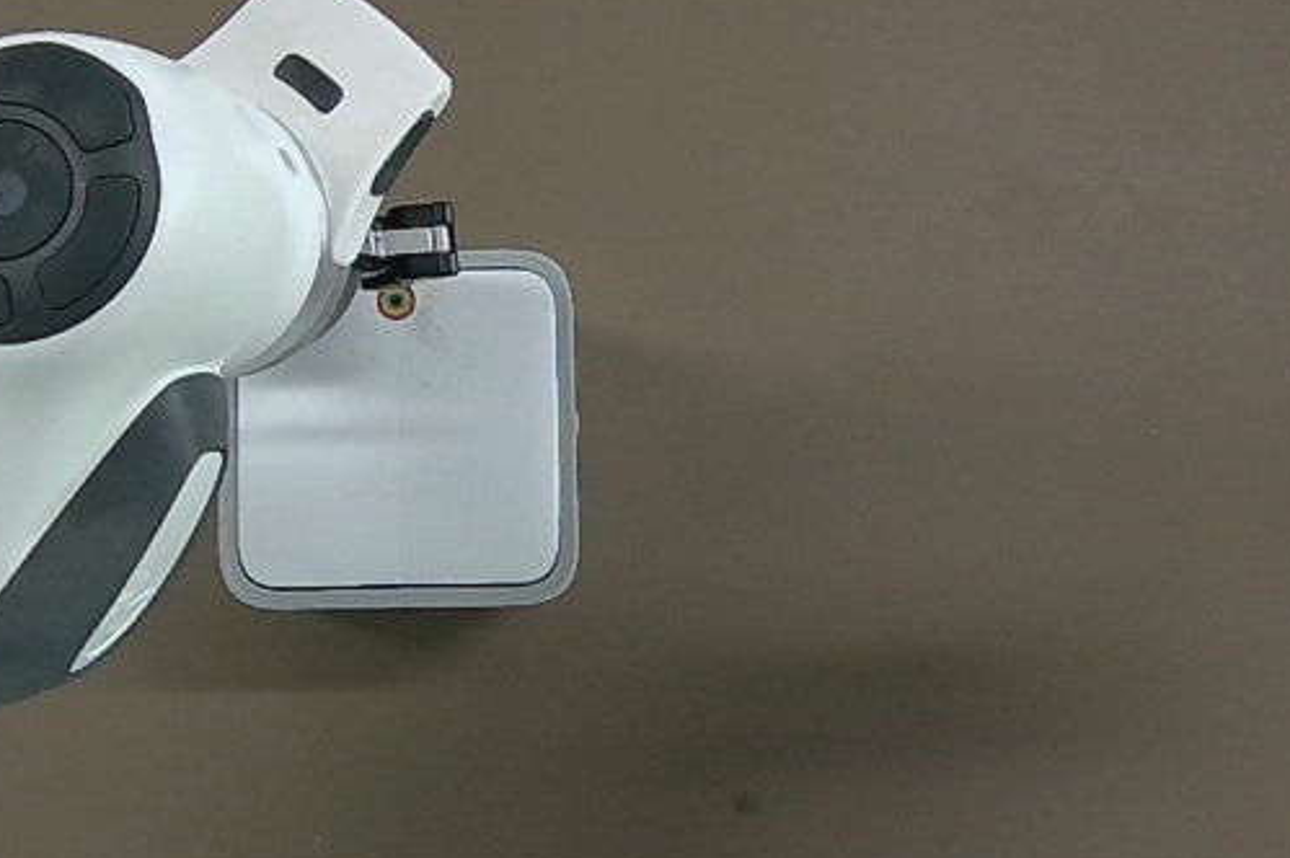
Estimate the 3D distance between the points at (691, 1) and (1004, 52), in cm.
15.7
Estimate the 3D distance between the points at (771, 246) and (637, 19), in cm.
13.1
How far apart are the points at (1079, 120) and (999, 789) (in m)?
0.328
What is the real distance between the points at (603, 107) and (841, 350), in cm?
16.6
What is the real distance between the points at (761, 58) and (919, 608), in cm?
27.9
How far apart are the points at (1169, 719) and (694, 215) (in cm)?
32.9
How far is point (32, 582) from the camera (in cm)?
43.1
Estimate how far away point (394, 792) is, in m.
0.839
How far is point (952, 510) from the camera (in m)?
0.848
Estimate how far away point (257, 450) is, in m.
0.732
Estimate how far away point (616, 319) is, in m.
0.862
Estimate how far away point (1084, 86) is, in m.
0.876
